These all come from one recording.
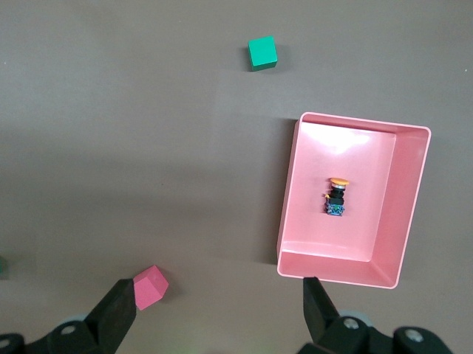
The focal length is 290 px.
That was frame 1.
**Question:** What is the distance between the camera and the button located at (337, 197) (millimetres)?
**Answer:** 612

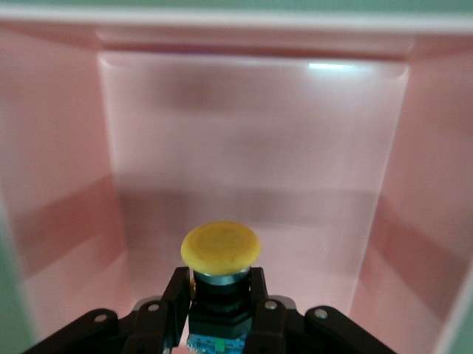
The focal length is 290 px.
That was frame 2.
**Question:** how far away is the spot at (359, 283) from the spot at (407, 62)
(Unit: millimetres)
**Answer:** 181

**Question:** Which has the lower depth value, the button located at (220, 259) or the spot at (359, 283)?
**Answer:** button located at (220, 259)

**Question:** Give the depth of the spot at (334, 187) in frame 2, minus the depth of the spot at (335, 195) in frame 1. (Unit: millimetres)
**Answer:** -387

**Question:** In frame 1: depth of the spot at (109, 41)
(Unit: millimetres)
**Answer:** 600

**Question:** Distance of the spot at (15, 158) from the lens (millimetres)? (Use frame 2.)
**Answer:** 160

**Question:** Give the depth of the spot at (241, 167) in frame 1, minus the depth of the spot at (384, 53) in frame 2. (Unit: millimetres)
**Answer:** 467

